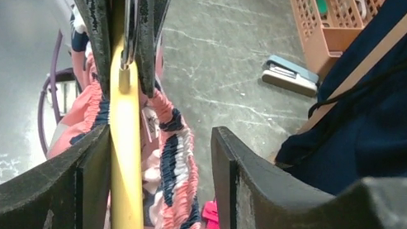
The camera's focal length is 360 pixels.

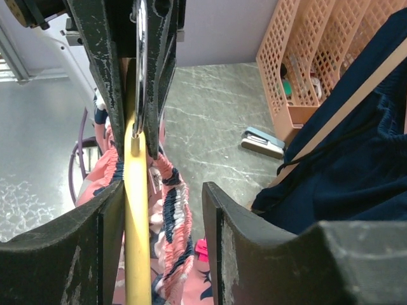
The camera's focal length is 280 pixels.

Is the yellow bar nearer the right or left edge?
left
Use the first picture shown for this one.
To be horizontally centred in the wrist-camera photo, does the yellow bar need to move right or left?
right
